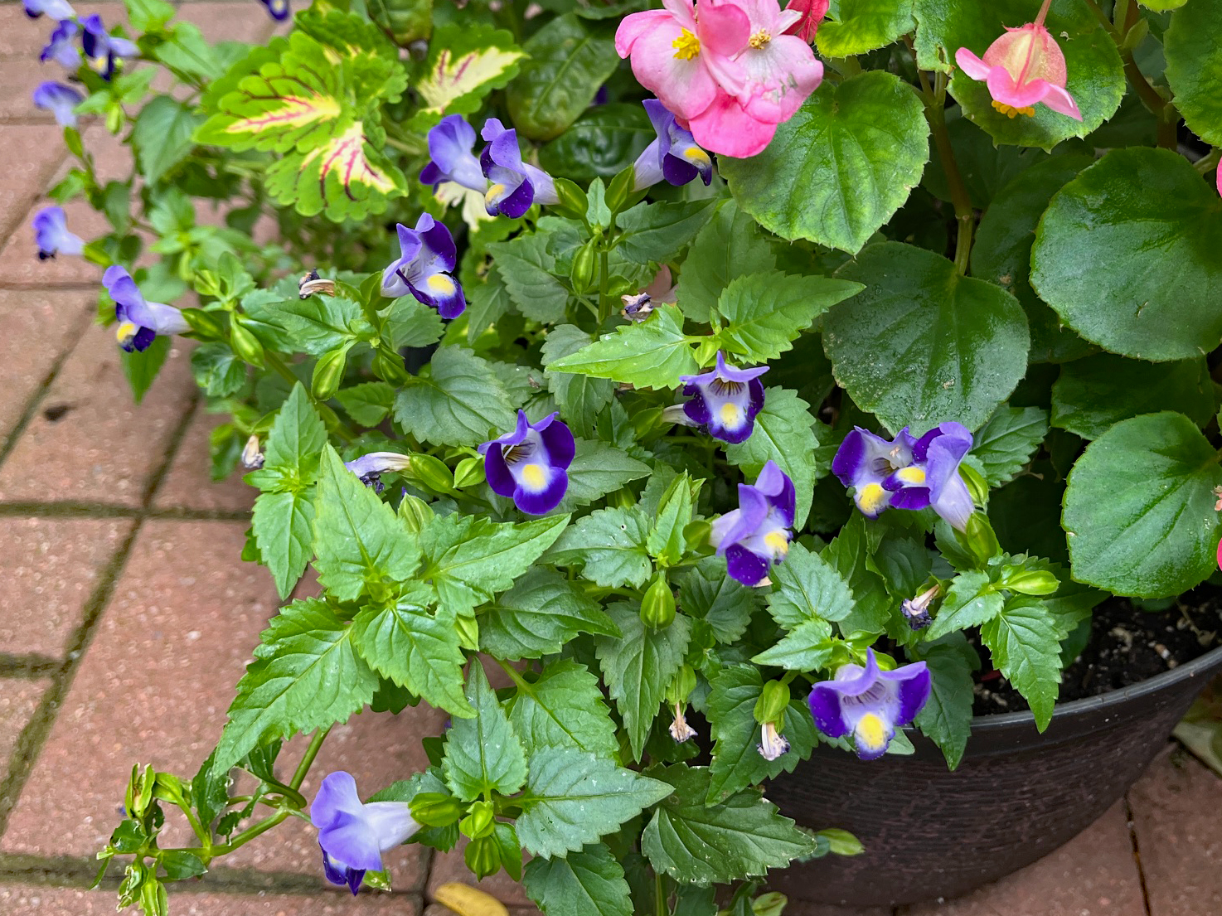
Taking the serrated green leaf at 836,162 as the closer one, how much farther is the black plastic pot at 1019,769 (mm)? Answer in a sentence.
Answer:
How much farther the black plastic pot at 1019,769 is than the serrated green leaf at 836,162 from the camera: 85 mm.
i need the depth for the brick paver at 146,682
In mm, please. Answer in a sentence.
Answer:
Along the camera's viewing axis, the brick paver at 146,682 is 771 mm out.
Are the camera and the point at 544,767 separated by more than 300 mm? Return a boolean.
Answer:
true
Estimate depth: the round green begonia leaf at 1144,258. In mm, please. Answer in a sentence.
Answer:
The round green begonia leaf at 1144,258 is at a depth of 506 mm.
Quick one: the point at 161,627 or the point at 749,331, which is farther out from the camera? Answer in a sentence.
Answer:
Between the point at 749,331 and the point at 161,627, the more distant from the lens is the point at 161,627.
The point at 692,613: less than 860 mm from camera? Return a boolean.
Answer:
true
